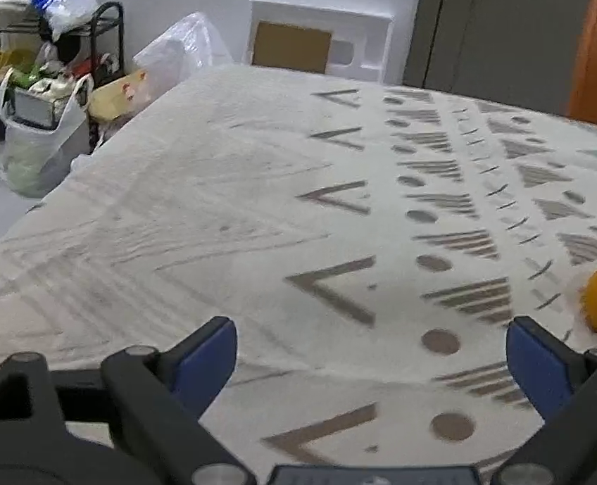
**How far into the scene is the point at (367, 45), counting from the camera?
[a] 1.10 m
[b] 1.58 m**
[b] 1.58 m

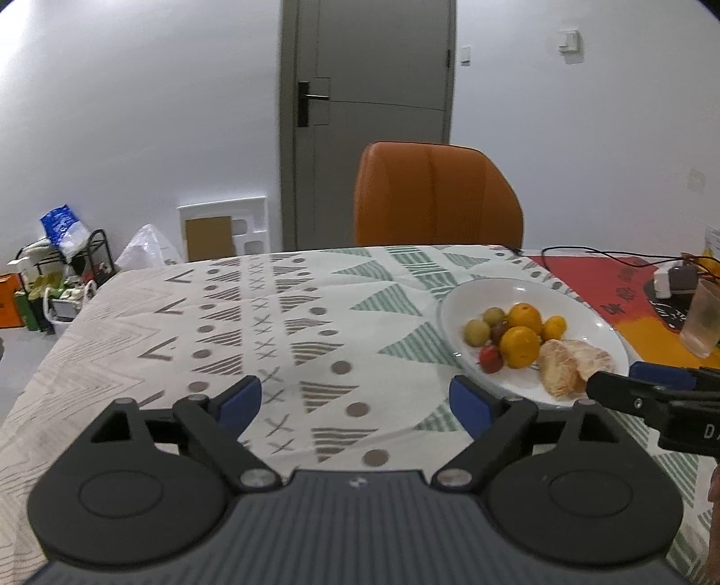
**How far into the scene is the point at (317, 188), counting from the camera?
[a] 1.61 m
[b] 2.68 m
[c] 0.97 m**
[a] 1.61 m

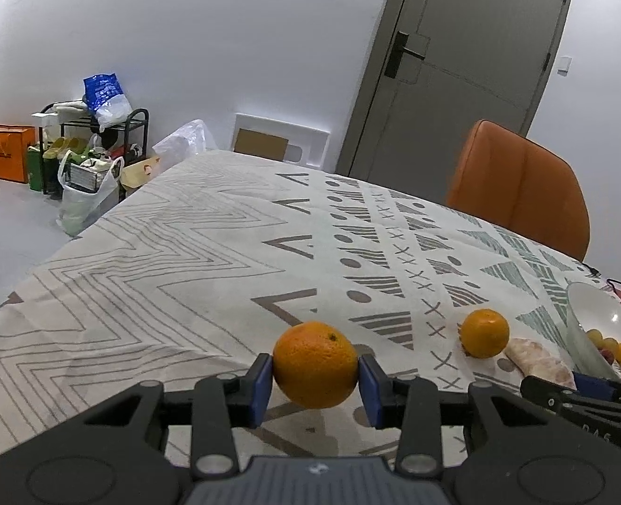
**How far into the scene is the point at (154, 76), counting from the camera?
[a] 0.79 m
[b] 1.47 m
[c] 2.73 m**
[b] 1.47 m

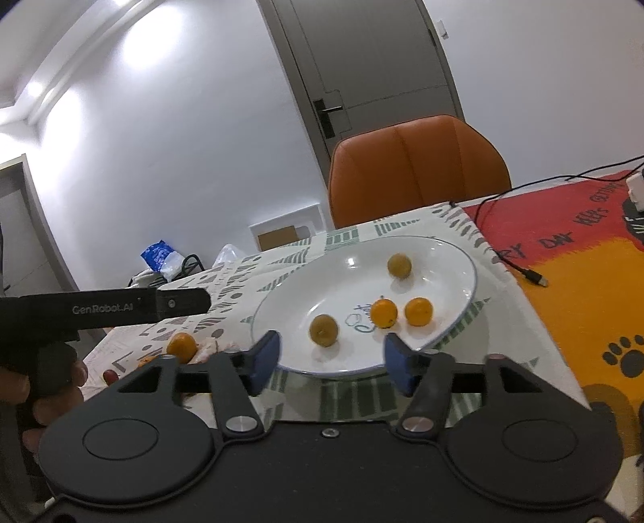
**How far into the scene is the point at (86, 188), counting from the camera?
[a] 7.28 m
[b] 3.60 m
[c] 1.78 m**
[c] 1.78 m

